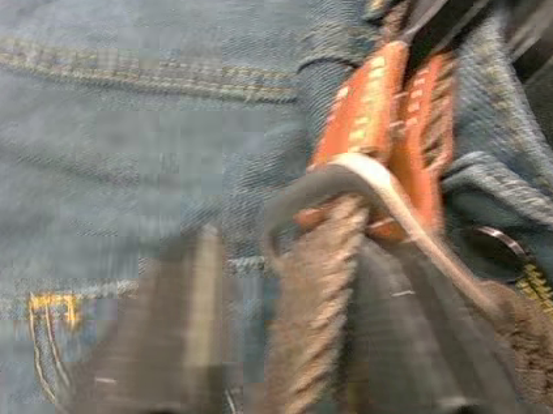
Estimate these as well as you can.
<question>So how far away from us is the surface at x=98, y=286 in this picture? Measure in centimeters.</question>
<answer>14.3 cm</answer>
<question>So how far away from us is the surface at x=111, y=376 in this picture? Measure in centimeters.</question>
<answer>6.0 cm</answer>
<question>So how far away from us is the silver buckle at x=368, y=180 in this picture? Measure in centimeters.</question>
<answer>8.6 cm</answer>
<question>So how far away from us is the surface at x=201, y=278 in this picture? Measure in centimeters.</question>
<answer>7.4 cm</answer>
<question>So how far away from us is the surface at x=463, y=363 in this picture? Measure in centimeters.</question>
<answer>6.3 cm</answer>
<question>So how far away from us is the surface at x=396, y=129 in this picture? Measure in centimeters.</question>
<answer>10.0 cm</answer>
